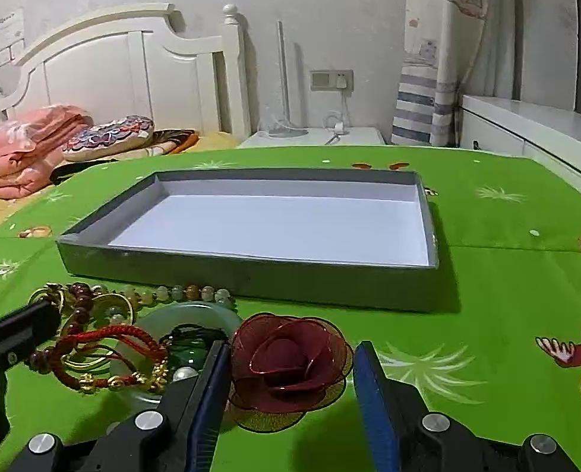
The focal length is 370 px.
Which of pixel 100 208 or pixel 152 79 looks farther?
pixel 152 79

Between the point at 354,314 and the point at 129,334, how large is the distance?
12.9cm

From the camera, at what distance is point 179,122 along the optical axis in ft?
5.011

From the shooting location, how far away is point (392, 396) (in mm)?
87

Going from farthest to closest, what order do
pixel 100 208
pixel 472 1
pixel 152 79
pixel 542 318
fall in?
pixel 152 79, pixel 472 1, pixel 100 208, pixel 542 318

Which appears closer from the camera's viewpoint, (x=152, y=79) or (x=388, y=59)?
(x=388, y=59)

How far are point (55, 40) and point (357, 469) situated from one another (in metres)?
2.039

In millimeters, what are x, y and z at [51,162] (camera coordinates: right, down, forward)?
(-975, -320, 1258)

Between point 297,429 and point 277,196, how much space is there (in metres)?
0.265

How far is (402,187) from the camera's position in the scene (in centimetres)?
34.5

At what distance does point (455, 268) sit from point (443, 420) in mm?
194

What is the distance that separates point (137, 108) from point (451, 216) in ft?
5.172

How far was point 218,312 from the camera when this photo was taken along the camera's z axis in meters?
0.195

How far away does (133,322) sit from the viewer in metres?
0.199

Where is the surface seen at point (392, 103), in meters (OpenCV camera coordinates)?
(0.413, -0.547, 1.397)

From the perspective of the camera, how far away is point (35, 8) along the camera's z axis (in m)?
1.330

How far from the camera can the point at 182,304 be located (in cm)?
20.1

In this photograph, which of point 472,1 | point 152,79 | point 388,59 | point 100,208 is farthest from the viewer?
point 152,79

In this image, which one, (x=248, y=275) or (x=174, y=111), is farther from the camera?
(x=174, y=111)

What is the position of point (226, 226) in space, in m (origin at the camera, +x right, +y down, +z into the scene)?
(-0.058, -0.009, 0.327)

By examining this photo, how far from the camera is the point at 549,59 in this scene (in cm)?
78.1

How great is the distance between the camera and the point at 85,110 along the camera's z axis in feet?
5.056

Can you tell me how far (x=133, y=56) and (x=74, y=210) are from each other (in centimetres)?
131.8
